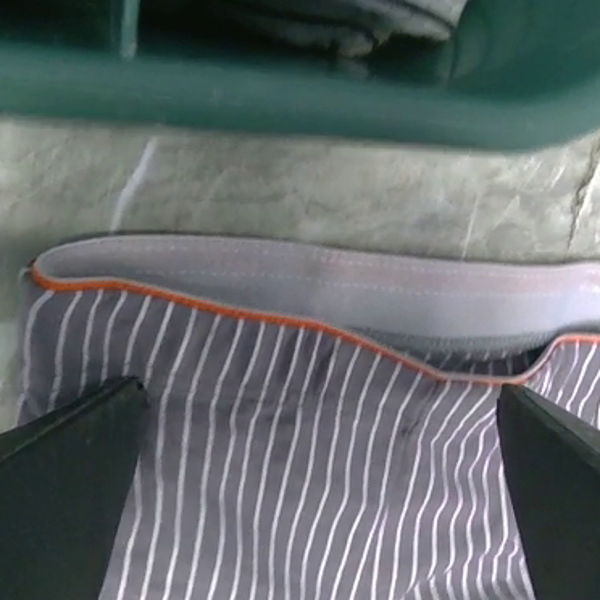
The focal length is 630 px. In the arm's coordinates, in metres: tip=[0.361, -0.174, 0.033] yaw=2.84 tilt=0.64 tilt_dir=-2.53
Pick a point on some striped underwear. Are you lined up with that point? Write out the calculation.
Striped underwear: pixel (316, 549)
Spot straight below the gripper: (292, 362)
Gap right in the image: about 0.006 m
Gap up in the image: about -0.065 m
Image right, in the arm's axes = (cos(yaw), sin(yaw)) = (cos(2.84), sin(2.84)) = (-0.955, 0.297)
Image up, in the arm's axes = (-sin(yaw), cos(yaw)) = (-0.297, -0.955)
Move = gap right * image right + gap up * image up = 0.006 * (-0.955, 0.297) + (-0.065) * (-0.297, -0.955) = (0.014, 0.064) m
New position = tip + move = (0.361, -0.174) + (0.014, 0.064) = (0.375, -0.110) m
Distance to move = sqrt(0.014^2 + 0.064^2) = 0.066 m
Lined up (within 0.02 m)? 0.066 >= 0.02, so no
